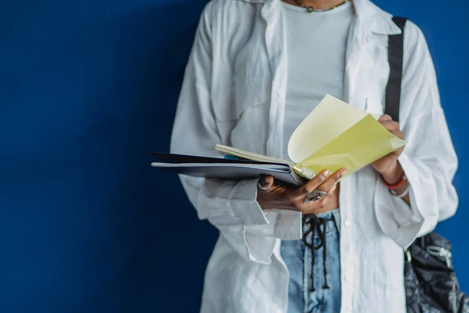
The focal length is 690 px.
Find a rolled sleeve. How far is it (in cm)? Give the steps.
Position in the image: (419, 150)
Edges: (417, 237), (419, 29)
Apparent size = sqrt((419 - 417)**2 + (237 - 29)**2) = 208 px
Physical size ~ 39.4 cm
Depth = focal length * physical size / apparent size = 690 * 39.4 / 208 = 130.7 cm
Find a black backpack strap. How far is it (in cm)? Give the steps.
Position in the image: (395, 70)
Edges: (393, 119), (398, 17)
Apparent size = sqrt((398 - 393)**2 + (119 - 17)**2) = 102 px
Physical size ~ 19.1 cm
Depth = focal length * physical size / apparent size = 690 * 19.1 / 102 = 129.2 cm
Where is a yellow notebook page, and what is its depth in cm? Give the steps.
Position in the image: (354, 147)
Edges: (303, 165), (392, 134)
Apparent size = sqrt((392 - 303)**2 + (165 - 134)**2) = 94 px
Physical size ~ 14.6 cm
Depth = focal length * physical size / apparent size = 690 * 14.6 / 94 = 107.2 cm
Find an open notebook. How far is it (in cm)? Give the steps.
Position in the image: (307, 147)
Edges: (153, 166), (405, 142)
Apparent size = sqrt((405 - 153)**2 + (166 - 142)**2) = 253 px
Physical size ~ 39.6 cm
Depth = focal length * physical size / apparent size = 690 * 39.6 / 253 = 108.0 cm
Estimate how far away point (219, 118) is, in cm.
133.8
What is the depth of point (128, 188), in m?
1.517
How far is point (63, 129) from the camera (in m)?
1.505
